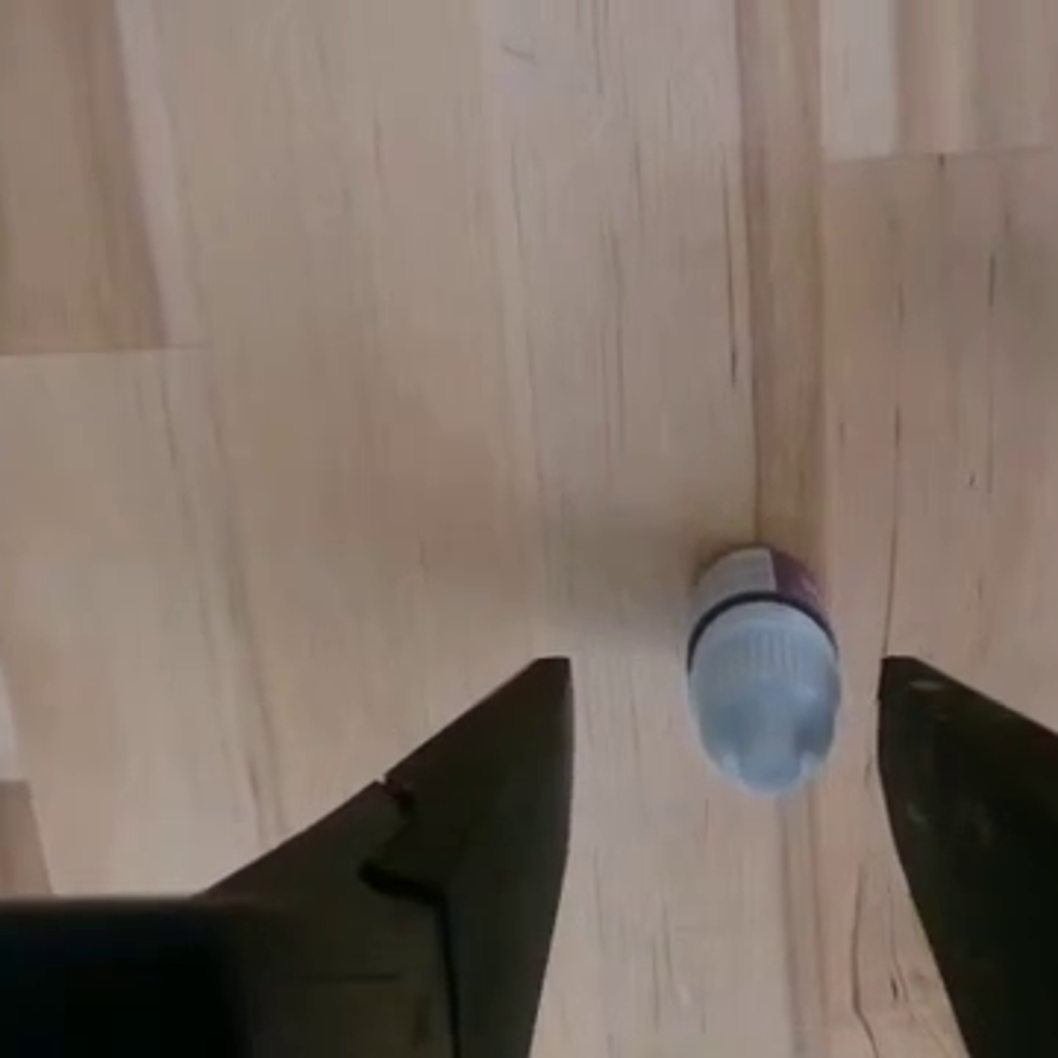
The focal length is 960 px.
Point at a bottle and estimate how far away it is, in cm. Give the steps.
Pixel: (762, 648)
Edge pixels: (689, 671), (839, 671)
Apparent size = 839 − 689 = 150 px
Physical size ≈ 1.7 cm
Distance = focal length × physical size / apparent size = 960 × 1.7 / 150 = 10.9 cm
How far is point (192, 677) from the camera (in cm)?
15.0
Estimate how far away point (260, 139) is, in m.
0.129
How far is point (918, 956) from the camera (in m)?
0.150
